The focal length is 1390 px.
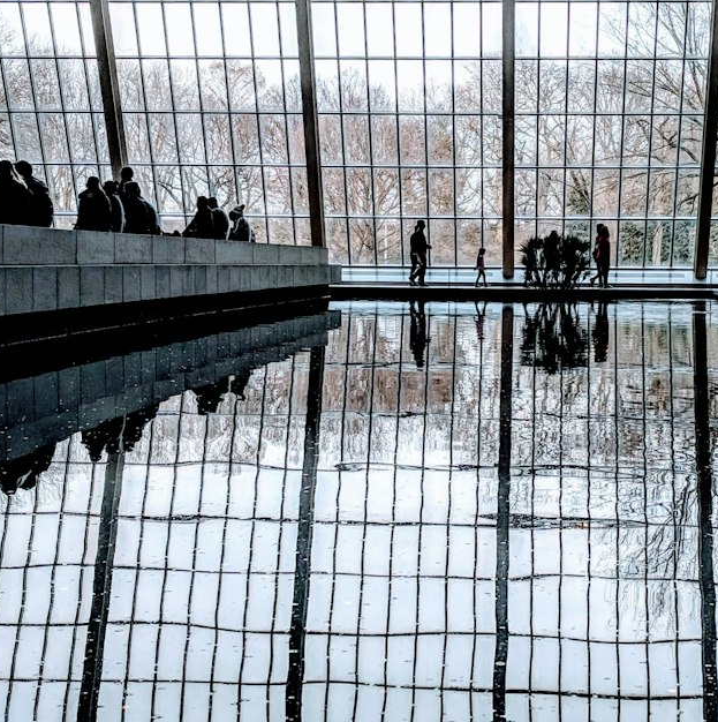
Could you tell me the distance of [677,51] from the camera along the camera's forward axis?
3291cm

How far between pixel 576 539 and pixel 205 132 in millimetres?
29630

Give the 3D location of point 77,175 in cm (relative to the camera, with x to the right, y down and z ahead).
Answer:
(-683, -450, 3350)

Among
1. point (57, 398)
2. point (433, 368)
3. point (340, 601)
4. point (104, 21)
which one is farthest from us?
point (104, 21)

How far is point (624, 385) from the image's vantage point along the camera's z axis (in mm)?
10329

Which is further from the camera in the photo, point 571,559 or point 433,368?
point 433,368

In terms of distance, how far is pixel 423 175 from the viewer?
113 ft

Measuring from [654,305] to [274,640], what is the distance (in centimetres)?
2533

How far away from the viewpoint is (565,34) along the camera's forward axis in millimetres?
32695

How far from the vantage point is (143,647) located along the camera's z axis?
3.40 meters

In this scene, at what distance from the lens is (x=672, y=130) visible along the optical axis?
33.9m

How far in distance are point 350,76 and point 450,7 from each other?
2.82 meters

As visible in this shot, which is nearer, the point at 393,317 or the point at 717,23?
the point at 393,317

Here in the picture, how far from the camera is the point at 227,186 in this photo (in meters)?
34.2

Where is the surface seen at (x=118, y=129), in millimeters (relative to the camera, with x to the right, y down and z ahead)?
(-5583, -5359, 31988)

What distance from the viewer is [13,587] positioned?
3.93 meters

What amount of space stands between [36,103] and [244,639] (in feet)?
100

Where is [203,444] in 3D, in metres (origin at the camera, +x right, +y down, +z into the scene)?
(-0.77, 0.41, 6.86)

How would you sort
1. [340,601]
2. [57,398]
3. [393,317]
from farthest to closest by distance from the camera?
[393,317] > [57,398] > [340,601]

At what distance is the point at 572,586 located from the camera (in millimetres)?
4068

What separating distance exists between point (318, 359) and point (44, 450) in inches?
243

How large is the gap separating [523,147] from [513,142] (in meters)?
1.24

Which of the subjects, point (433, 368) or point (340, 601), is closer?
point (340, 601)
